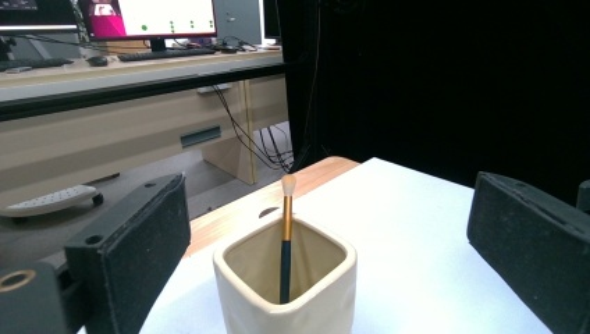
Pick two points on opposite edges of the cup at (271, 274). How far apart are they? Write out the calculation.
Real span ≈ 9.2 cm
Edge pixels: (216, 274), (355, 274)
Span in the image = 355 − 216 = 139 px
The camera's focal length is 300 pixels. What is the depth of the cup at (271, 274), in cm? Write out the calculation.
Distance = focal length × real span ÷ span in the image = 300 × 9.2 ÷ 139 = 19.9 cm
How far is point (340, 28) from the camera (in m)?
1.26
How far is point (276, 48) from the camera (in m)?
1.67
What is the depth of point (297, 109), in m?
1.37
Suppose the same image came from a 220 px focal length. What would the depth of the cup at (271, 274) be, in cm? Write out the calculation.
Distance = focal length × real span ÷ span in the image = 220 × 9.2 ÷ 139 = 14.6 cm
